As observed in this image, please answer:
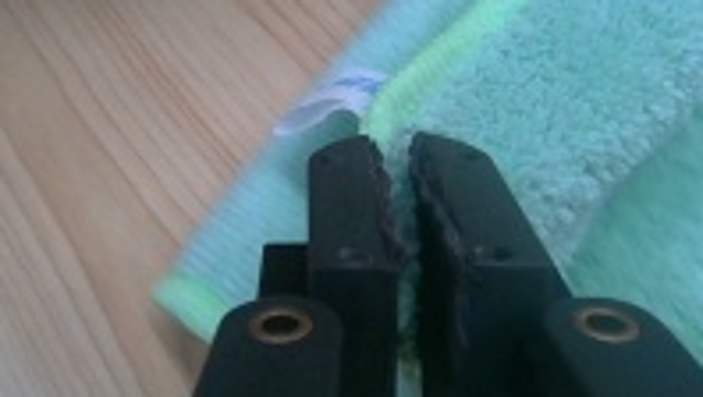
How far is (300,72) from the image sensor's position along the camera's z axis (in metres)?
0.186

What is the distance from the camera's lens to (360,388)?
77 millimetres

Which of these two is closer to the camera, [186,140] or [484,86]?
[484,86]

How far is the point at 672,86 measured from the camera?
0.165m

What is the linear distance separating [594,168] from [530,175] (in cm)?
1.8

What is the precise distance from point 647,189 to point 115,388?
0.117 metres

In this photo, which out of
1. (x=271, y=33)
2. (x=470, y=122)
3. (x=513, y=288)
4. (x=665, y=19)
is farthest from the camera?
(x=271, y=33)

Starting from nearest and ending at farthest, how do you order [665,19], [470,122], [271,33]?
[470,122], [665,19], [271,33]

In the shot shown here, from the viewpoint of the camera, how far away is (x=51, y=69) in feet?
0.635

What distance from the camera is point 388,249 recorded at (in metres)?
0.080

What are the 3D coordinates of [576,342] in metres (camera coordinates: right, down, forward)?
(0.020, 0.012, 0.069)

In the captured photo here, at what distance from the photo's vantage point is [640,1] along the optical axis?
170 mm

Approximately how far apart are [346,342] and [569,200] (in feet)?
0.266

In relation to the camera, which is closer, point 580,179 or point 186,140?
point 580,179

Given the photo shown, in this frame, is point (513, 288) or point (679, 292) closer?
point (513, 288)

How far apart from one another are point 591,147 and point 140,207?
0.098 m

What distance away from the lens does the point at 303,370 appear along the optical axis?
0.216 feet

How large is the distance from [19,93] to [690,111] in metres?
0.159

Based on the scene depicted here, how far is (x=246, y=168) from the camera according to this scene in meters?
0.175

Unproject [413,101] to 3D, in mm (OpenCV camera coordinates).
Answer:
(11, -18, 138)

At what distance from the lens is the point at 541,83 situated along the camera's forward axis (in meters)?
0.155

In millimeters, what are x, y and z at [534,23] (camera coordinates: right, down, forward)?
(39, -37, 163)

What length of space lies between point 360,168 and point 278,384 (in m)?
0.039
